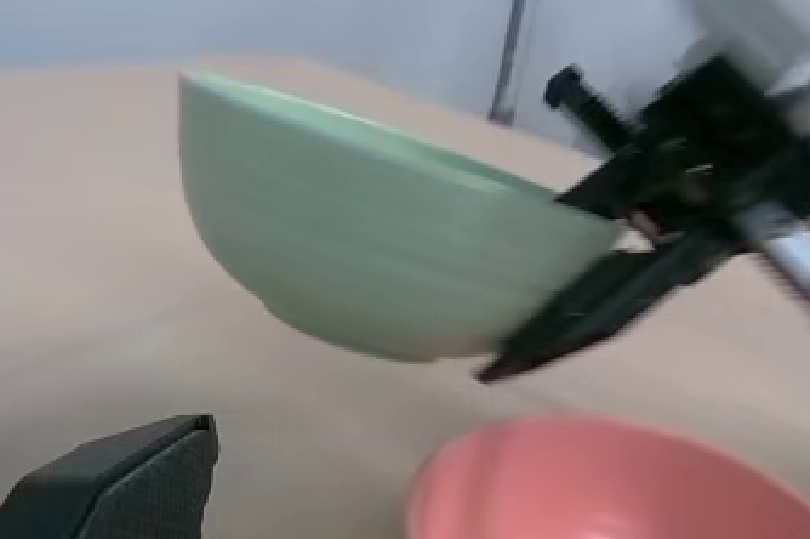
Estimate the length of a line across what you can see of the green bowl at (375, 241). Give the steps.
Real span ≈ 10.0 cm
Edges: (183, 169), (542, 304)
Apparent span = √((542 − 183)² + (304 − 169)²) = 384 px
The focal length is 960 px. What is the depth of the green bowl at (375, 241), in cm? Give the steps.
Distance = focal length × real span / apparent span = 960 × 10.0 / 384 = 25.0 cm
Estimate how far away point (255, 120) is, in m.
0.226
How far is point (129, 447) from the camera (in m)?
0.086
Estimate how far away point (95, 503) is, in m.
0.073
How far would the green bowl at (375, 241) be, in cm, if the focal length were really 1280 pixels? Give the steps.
Distance = focal length × real span / apparent span = 1280 × 10.0 / 384 = 33.3 cm
